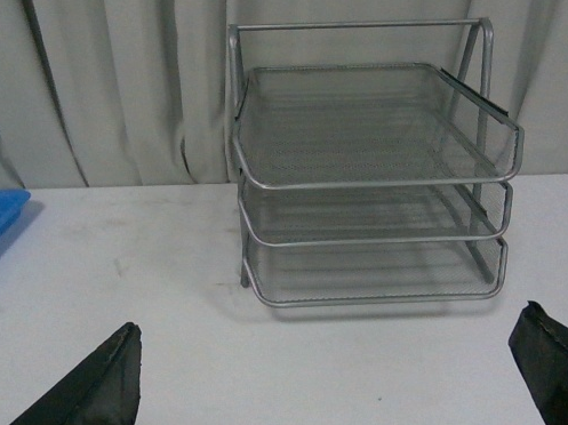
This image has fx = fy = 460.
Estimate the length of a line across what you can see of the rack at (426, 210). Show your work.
Actual size ≈ 24.6 cm
Opposite edges: (239, 166), (520, 157)
Size in the image = √((520 - 239)² + (166 - 157)²) = 281 px
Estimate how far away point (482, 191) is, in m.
0.47
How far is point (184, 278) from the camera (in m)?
0.54
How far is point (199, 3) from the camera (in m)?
0.57
